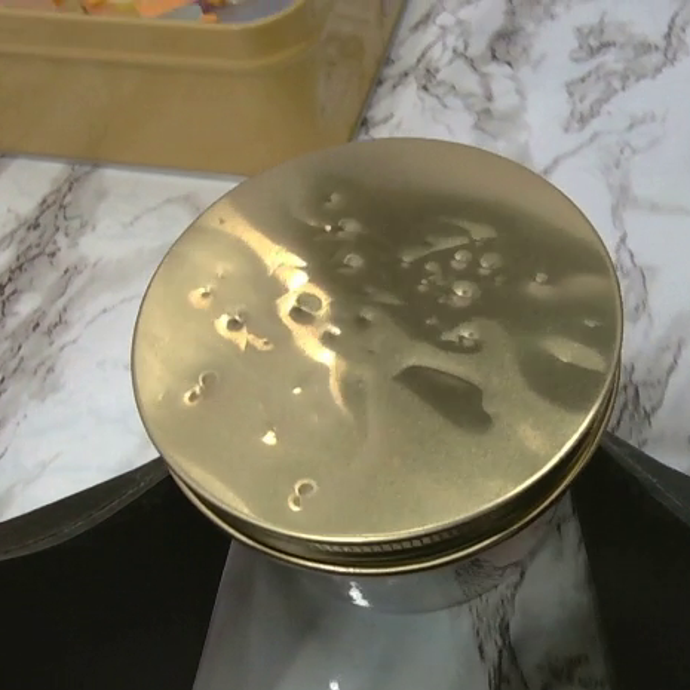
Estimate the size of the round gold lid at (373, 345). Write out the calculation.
Real size ≈ 7.8 cm
Endpoints: (156, 444), (601, 242)
Apparent size = √((601 - 156)² + (444 - 242)²) = 489 px
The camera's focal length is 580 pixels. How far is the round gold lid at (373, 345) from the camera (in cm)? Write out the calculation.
Distance = focal length × real size / apparent size = 580 × 7.8 / 489 = 9.3 cm
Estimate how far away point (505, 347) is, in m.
0.090
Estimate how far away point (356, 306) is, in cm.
9.6
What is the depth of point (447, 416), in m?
0.085
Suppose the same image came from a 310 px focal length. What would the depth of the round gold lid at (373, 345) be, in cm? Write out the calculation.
Distance = focal length × real size / apparent size = 310 × 7.8 / 489 = 4.9 cm
